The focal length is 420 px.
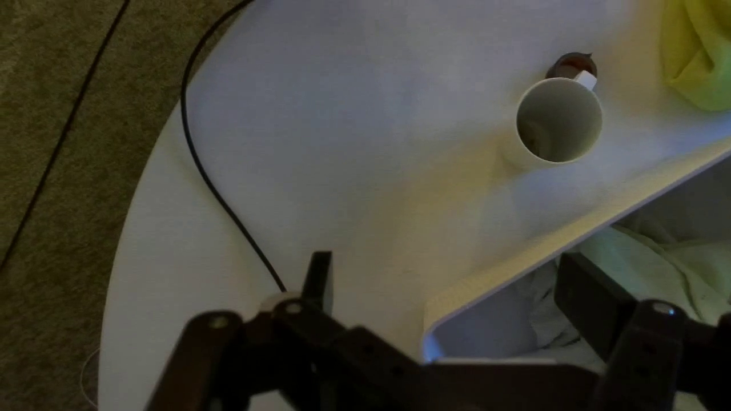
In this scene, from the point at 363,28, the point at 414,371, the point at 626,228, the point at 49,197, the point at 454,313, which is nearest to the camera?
the point at 414,371

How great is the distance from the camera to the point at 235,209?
522mm

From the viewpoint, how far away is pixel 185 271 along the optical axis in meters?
0.525

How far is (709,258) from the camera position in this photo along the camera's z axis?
1.492 ft

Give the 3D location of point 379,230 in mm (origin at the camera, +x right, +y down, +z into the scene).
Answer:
(15, 27, 504)

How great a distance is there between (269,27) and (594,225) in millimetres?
433

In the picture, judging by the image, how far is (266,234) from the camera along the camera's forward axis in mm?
517

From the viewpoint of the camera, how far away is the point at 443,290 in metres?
0.493

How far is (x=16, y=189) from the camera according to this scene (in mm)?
1340

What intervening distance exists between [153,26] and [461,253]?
131.4 centimetres

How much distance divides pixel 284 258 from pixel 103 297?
1.093 meters

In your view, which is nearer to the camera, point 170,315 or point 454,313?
point 454,313

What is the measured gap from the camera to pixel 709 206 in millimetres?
457

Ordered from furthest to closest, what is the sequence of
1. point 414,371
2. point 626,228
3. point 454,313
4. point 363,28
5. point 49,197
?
point 49,197 → point 363,28 → point 626,228 → point 454,313 → point 414,371

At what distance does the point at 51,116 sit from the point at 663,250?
5.373 feet

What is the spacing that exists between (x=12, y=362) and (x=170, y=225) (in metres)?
1.244

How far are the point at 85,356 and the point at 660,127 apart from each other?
61.41 inches

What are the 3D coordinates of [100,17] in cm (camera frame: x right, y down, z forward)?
(-85.6, -60.9, 134.4)

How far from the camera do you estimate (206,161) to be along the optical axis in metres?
0.528

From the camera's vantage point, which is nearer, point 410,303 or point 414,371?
point 414,371

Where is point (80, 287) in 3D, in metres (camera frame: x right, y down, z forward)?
(-0.897, 0.249, 1.310)

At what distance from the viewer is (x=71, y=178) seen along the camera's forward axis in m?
1.330

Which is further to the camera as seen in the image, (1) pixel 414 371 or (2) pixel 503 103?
(2) pixel 503 103
